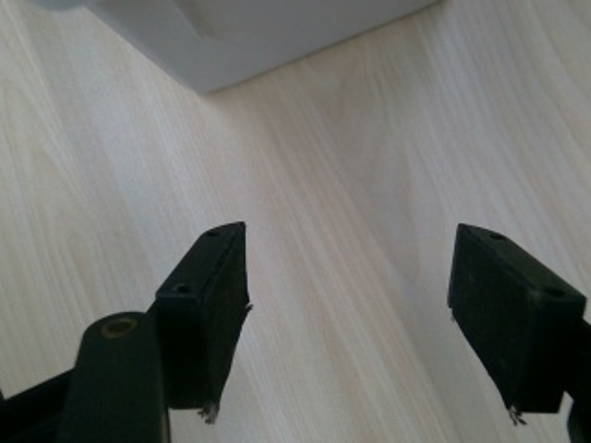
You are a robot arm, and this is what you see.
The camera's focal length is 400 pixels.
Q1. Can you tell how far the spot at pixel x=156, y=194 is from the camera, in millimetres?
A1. 224

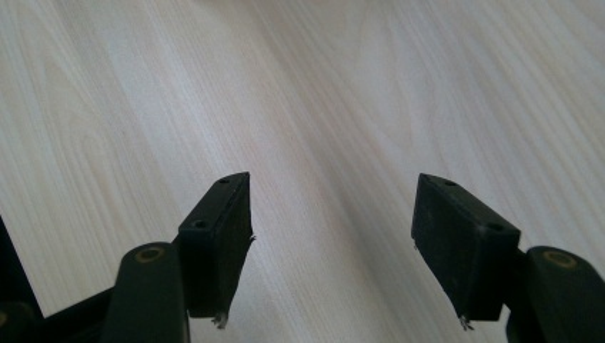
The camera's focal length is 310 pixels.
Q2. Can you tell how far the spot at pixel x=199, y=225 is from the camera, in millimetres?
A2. 72

